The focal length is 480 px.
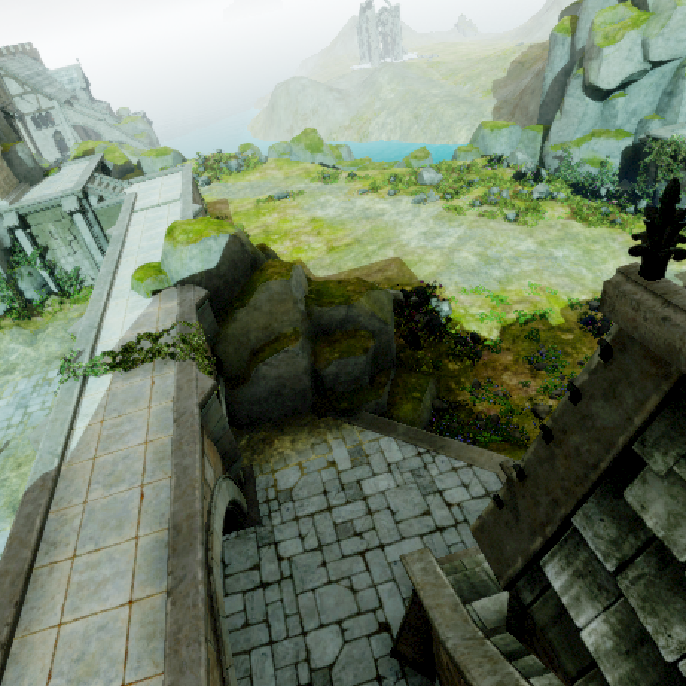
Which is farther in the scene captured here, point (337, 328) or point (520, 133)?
point (520, 133)

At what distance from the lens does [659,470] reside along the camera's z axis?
439cm

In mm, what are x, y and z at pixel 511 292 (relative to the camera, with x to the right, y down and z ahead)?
(7864, -2482, 23235)

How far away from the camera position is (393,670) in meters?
11.6

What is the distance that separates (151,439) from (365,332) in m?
9.21

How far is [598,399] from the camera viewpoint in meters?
4.87

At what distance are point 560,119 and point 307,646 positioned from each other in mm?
33291

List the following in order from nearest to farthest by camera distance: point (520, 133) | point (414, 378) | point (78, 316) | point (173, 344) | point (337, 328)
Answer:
point (173, 344) < point (337, 328) < point (414, 378) < point (78, 316) < point (520, 133)

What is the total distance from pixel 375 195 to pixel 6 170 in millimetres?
23814

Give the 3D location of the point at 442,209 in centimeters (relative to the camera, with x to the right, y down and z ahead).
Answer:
(616, -851, 3017)

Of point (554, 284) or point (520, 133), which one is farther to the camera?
point (520, 133)

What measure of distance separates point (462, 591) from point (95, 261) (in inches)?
1103

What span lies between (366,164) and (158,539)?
3823 centimetres

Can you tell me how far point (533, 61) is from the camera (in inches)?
2538

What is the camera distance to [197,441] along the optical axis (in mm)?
11073

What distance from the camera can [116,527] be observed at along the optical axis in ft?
32.2

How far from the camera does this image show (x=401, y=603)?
1269 cm

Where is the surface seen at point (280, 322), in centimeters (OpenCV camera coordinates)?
(-233, -81, 1722)

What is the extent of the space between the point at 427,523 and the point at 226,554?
598cm

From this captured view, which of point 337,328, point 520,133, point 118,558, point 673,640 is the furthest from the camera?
point 520,133

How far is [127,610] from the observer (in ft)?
27.7

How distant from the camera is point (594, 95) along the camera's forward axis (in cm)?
2992

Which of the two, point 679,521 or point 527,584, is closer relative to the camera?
point 679,521
